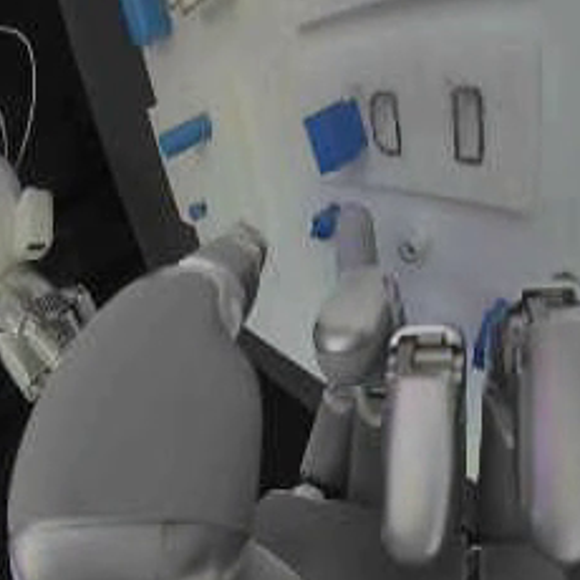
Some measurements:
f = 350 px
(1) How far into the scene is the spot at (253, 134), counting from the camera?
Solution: From where the picture was taken, the spot at (253, 134) is about 21.1 cm away.
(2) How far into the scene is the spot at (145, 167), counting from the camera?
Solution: From where the picture was taken, the spot at (145, 167) is about 42.3 cm away.
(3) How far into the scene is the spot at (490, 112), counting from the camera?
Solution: From where the picture was taken, the spot at (490, 112) is about 10.2 cm away.
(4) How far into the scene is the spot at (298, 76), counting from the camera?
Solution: From where the picture was taken, the spot at (298, 76) is about 16.3 cm away.
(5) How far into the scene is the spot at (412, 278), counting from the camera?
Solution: From where the picture was taken, the spot at (412, 278) is about 17.3 cm away.
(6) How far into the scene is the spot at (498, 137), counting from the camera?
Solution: From where the picture was taken, the spot at (498, 137) is about 10.4 cm away.
